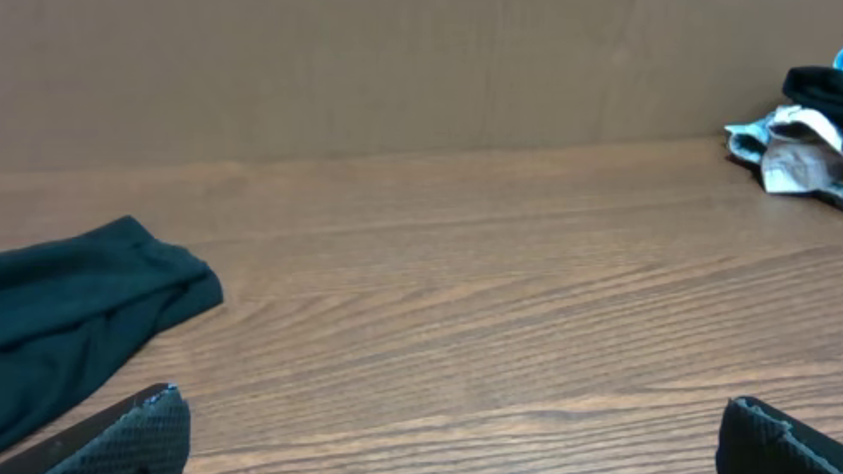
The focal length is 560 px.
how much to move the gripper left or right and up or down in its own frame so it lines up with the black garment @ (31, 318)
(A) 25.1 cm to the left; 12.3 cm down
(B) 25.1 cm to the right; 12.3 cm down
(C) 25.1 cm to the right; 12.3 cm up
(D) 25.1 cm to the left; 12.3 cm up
(A)
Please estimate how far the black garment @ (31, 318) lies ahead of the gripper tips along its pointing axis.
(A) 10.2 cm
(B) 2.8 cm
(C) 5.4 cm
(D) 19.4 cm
(D)
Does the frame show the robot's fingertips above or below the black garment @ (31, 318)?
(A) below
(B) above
(A)
